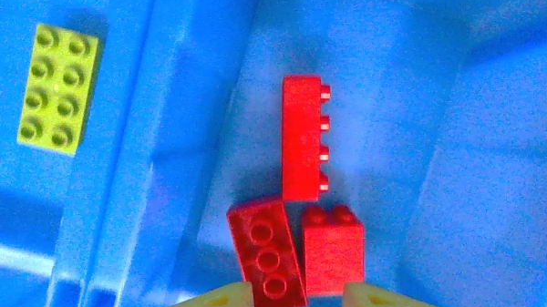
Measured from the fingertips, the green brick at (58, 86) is 0.172 metres away.
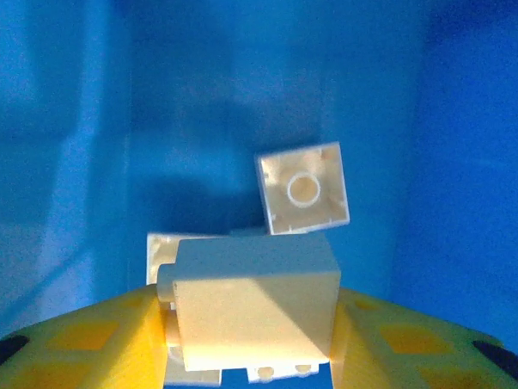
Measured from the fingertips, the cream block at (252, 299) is 0.013 metres away.
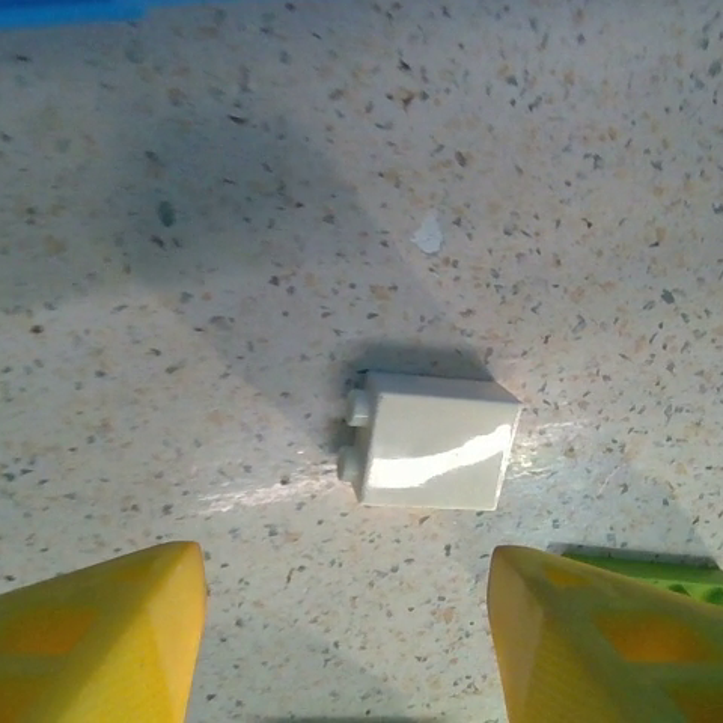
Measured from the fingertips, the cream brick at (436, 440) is 0.061 metres away.
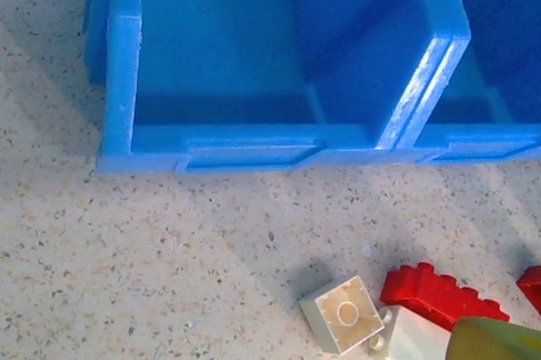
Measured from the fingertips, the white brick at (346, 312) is 0.199 metres away.
